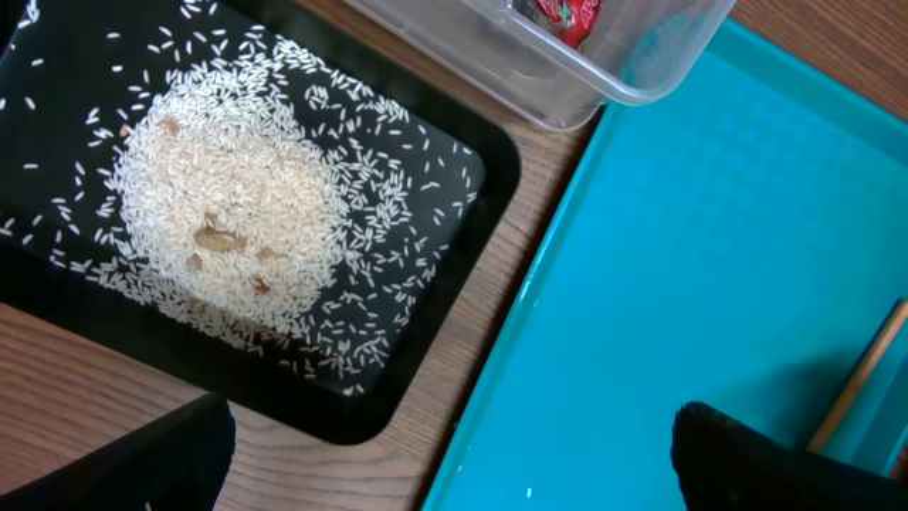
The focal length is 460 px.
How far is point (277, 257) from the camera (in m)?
0.258
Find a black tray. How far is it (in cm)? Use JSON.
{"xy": [43, 290], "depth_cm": 23.6}
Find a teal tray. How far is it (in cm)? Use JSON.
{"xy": [714, 288], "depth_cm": 30.0}
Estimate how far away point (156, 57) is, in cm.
23.8
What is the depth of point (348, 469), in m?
0.284
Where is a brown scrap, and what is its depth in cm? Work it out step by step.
Pixel: (216, 240)
Edge pixels: (194, 235), (242, 247)
Span in the image = √((242 − 194)² + (247 − 235)²) = 49 px
Real span ≈ 2.6 cm
Depth = focal length × real span / span in the image = 460 × 2.6 / 49 = 24.4 cm
